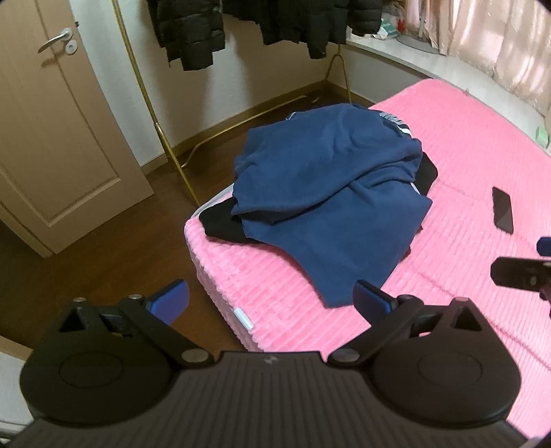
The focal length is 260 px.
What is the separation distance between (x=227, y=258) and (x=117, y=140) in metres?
0.822

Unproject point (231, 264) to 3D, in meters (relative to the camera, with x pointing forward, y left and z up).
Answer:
(0.528, 0.078, -0.088)

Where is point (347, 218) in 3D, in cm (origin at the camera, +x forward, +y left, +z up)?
(46.3, -14.4, 0.6)

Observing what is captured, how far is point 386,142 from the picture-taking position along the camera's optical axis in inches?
19.41

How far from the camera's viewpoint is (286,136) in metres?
0.571

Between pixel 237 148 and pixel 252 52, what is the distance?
56.3 centimetres

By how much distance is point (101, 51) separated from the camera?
728mm

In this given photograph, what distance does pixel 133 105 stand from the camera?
3.350 ft

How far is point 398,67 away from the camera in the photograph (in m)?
1.188

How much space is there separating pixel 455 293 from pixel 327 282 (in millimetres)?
292

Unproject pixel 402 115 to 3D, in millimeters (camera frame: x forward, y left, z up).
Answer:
(764, -467, 373)

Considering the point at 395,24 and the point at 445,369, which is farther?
the point at 395,24

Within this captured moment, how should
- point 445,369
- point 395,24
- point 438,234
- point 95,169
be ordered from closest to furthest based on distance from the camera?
point 445,369
point 438,234
point 95,169
point 395,24

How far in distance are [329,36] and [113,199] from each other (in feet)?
4.090

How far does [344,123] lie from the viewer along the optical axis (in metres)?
0.533

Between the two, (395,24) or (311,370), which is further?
(395,24)

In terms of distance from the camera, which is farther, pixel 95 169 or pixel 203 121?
pixel 203 121

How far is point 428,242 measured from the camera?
1.641 feet

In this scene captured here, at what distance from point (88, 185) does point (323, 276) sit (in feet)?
3.755

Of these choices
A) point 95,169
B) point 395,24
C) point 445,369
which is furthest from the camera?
point 395,24

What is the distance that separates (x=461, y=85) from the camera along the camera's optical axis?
0.945 metres

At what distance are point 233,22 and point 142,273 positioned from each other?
1292mm

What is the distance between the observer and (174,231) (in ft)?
3.781
